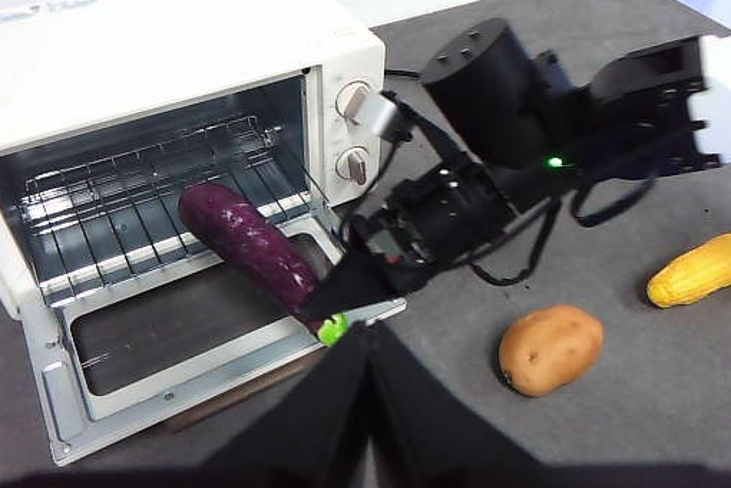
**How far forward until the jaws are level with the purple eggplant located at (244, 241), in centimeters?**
38.8

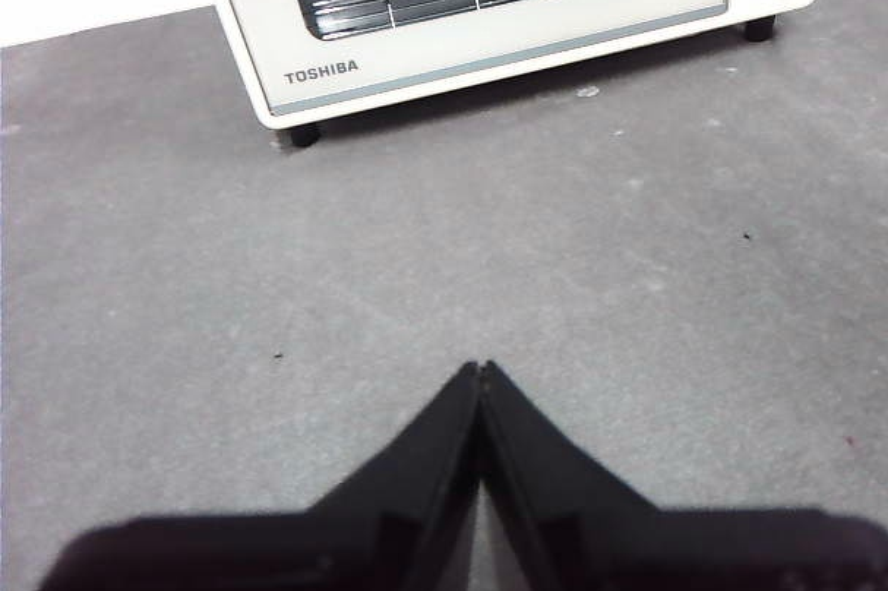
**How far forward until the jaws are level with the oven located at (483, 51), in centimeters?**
31.1

